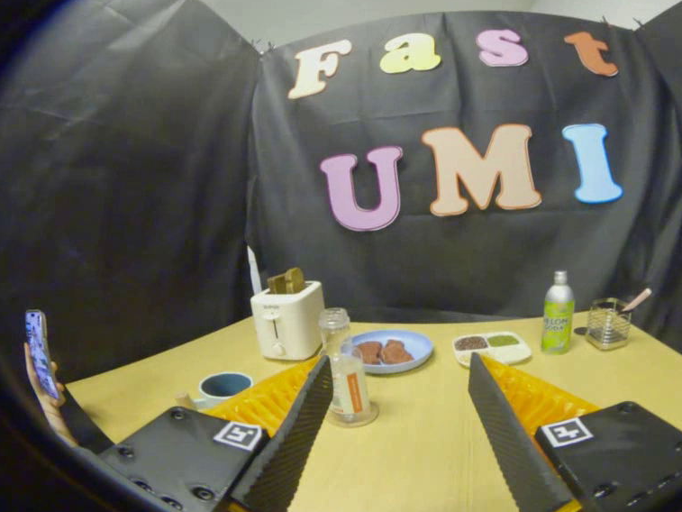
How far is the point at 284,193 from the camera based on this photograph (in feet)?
3.763

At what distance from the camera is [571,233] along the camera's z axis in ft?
2.206

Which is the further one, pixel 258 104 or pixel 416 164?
pixel 258 104

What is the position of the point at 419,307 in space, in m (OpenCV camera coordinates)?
(0.254, 0.200, 0.944)

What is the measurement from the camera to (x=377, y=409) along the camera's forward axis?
40.3 centimetres

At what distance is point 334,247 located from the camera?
3.476 ft

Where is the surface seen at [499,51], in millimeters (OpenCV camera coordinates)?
(533, -887, 727)

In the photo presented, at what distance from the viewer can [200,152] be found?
3.196 ft

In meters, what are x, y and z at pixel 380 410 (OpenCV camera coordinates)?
(0.047, 0.280, 0.406)

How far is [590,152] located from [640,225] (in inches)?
12.17

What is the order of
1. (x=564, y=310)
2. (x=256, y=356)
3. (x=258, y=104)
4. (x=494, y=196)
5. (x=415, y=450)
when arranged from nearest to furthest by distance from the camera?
(x=415, y=450)
(x=564, y=310)
(x=256, y=356)
(x=494, y=196)
(x=258, y=104)

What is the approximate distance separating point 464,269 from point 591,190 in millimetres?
498

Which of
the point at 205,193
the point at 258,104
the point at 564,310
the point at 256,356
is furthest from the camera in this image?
the point at 258,104

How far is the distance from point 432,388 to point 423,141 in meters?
0.819

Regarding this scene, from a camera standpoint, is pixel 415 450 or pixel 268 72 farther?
pixel 268 72

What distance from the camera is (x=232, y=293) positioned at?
111.2 cm

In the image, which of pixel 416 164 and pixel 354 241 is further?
pixel 354 241

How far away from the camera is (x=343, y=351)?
1.200 ft

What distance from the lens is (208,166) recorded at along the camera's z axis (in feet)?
3.330

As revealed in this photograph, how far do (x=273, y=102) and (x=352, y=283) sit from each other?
3.159 feet

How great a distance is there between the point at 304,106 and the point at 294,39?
632 millimetres

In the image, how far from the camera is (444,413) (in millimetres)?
369

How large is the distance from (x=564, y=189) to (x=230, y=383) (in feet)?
3.210
